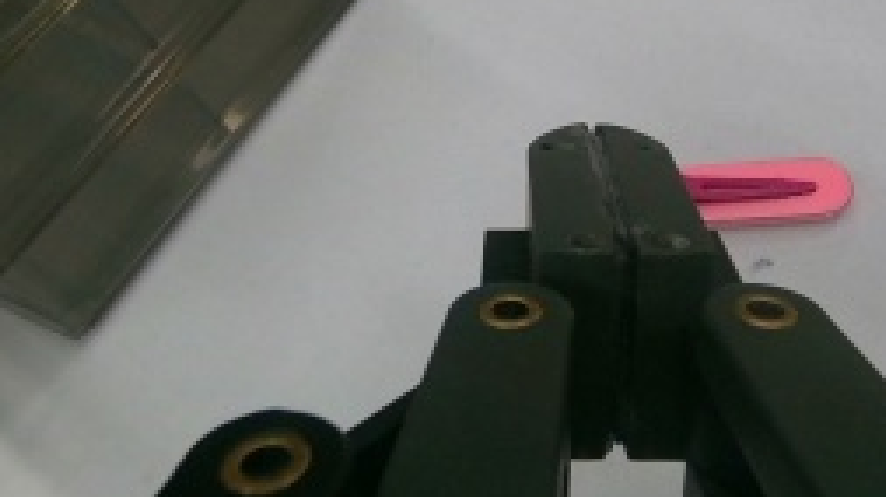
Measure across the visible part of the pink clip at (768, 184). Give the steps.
Physical size ~ 1.5 cm
Edges: (767, 163), (771, 223)
Size in the image = sqrt((771 - 767)**2 + (223 - 163)**2) = 60 px
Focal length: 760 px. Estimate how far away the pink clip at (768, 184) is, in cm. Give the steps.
Distance from the camera = focal length * physical size / size in the image = 760 * 1.5 / 60 = 19.0 cm
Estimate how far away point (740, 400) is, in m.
0.07
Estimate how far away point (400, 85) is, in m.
0.22
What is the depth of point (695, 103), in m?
0.20
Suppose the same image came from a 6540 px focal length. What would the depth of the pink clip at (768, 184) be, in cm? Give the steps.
Distance from the camera = focal length * physical size / size in the image = 6540 * 1.5 / 60 = 163.5 cm
